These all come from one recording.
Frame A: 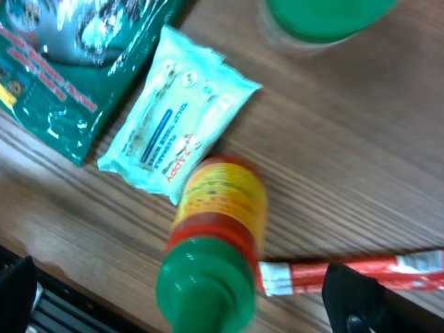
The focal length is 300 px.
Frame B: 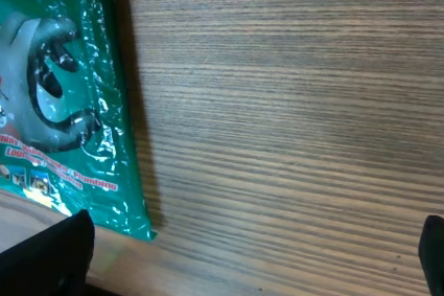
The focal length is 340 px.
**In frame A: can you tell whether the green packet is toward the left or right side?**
left

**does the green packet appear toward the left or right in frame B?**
left

